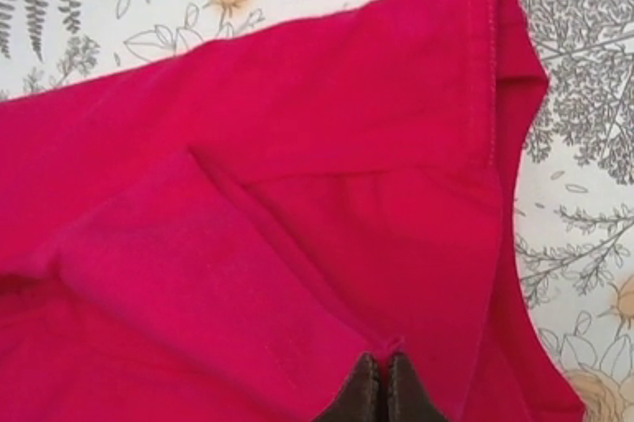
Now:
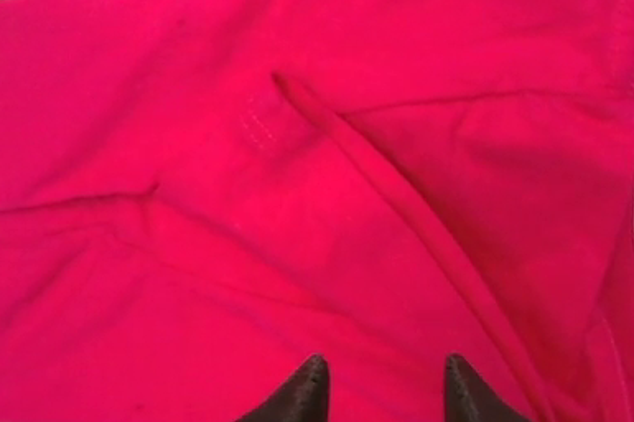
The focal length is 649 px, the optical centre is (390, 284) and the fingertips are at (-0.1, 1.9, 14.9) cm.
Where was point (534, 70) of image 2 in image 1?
[409, 148]
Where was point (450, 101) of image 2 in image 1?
[340, 175]
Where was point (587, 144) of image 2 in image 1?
[461, 204]
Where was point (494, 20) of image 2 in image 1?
[371, 109]
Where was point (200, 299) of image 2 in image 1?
[131, 381]
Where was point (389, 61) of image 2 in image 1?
[284, 146]
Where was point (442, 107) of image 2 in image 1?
[333, 182]
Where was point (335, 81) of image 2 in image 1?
[235, 161]
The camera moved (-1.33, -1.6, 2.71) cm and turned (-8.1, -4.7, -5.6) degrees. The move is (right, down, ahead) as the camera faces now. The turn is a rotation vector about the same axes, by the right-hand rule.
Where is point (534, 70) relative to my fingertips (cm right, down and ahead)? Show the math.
Match in image 1: (409, 148)
Lens distortion: small
Corrected for the turn = (409, 148) rotated by (8.1, 4.7, 5.6) degrees = (483, 53)
Shift in x = 483 − 534 = -51 px
Pixels from centre = 483 − 390 = 93 px
Depth = (focal length × move right − pixels from centre × move ahead) ÷ shift = (649 × (-1.33) − 93 × 2.71) ÷ (-51) = (-863.17 − 252.03) ÷ (-51) = -1115.2 ÷ (-51) = 21.9 cm
Right of the camera = (x − centre x) × depth ÷ focal length = (534 − 390) × 21.9 ÷ 649 = 4.9 cm
Down from the camera = (y − centre y) × depth ÷ focal length = (70 − 284) × 21.9 ÷ 649 = -7.2 cm
From the fingertips = (right, down, depth) − fingertips = (4.9, -7.2, 21.9) − (-0.1, 1.9, 14.9) = (5.0, -9.1, 7.0) cm
Between the fingers? no
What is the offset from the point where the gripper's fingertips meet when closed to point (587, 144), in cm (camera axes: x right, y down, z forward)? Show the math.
Match in image 1: (461, 204)
Lens distortion: small
Corrected for the turn = (461, 204) rotated by (8.1, 4.7, 5.6) degrees = (531, 117)
Shift in x = 531 − 587 = -56 px
Pixels from centre = 531 − 390 = 141 px
Depth = (focal length × move right − pixels from centre × move ahead) ÷ shift = (649 × (-1.33) − 141 × 2.71) ÷ (-56) = (-863.17 − 382.11) ÷ (-56) = -1245.28 ÷ (-56) = 22.2 cm
Right of the camera = (x − centre x) × depth ÷ focal length = (587 − 390) × 22.2 ÷ 649 = 6.7 cm
Down from the camera = (y − centre y) × depth ÷ focal length = (144 − 284) × 22.2 ÷ 649 = -4.8 cm
From the fingertips = (right, down, depth) − fingertips = (6.7, -4.8, 22.2) − (-0.1, 1.9, 14.9) = (6.8, -6.7, 7.3) cm
Between the fingers? no
